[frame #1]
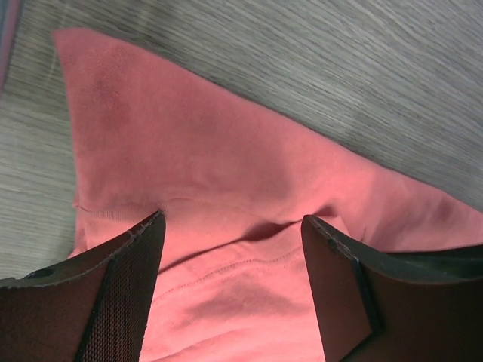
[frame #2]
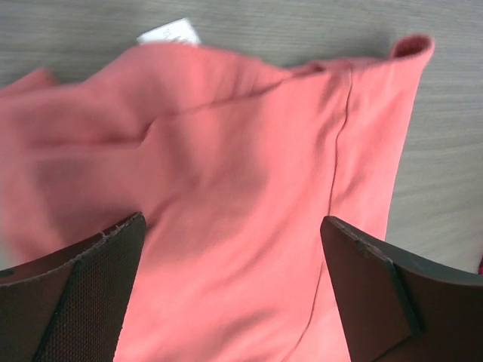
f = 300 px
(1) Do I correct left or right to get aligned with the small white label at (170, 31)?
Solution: left
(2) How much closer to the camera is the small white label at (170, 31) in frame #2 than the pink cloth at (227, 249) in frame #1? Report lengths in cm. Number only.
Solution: 3.6
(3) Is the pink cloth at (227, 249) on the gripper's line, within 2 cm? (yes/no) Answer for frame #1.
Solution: No
